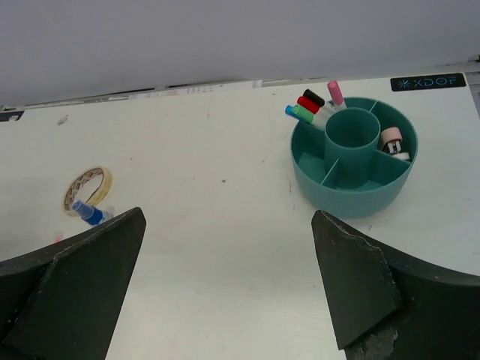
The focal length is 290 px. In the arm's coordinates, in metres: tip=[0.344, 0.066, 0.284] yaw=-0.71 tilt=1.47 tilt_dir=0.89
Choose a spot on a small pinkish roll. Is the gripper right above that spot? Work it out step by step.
Small pinkish roll: pixel (390, 136)
Where the gripper would land: (291, 312)
Offset right in the picture ≈ 0.146 m
Offset up in the picture ≈ 0.175 m
Picture right, in the arm's axes = (cos(yaw), sin(yaw)) = (cos(-0.71), sin(-0.71)) = (0.758, -0.652)
Picture up, in the arm's axes = (-sin(yaw), cos(yaw)) = (0.652, 0.758)
Move = offset right × picture right + offset up × picture up = 0.146 × (0.758, -0.652) + 0.175 × (0.652, 0.758) = (0.225, 0.037) m
Goal = tip + move = (0.344, 0.066) + (0.225, 0.037) = (0.569, 0.103) m
Length of the move = √(0.225² + 0.037²) = 0.228 m
Lined up (within 0.02 m)? 0.228 ≥ 0.02, so no
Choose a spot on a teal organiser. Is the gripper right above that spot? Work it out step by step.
Teal organiser: pixel (352, 181)
Where the gripper would land: (291, 312)
Offset right in the picture ≈ 0.099 m
Offset up in the picture ≈ 0.149 m
Picture right, in the arm's axes = (cos(yaw), sin(yaw)) = (cos(-0.71), sin(-0.71)) = (0.758, -0.652)
Picture up, in the arm's axes = (-sin(yaw), cos(yaw)) = (0.652, 0.758)
Move = offset right × picture right + offset up × picture up = 0.099 × (0.758, -0.652) + 0.149 × (0.652, 0.758) = (0.172, 0.048) m
Goal = tip + move = (0.344, 0.066) + (0.172, 0.048) = (0.516, 0.114) m
Length of the move = √(0.172² + 0.048²) = 0.179 m
Lined up (within 0.02 m)? 0.179 ≥ 0.02, so no
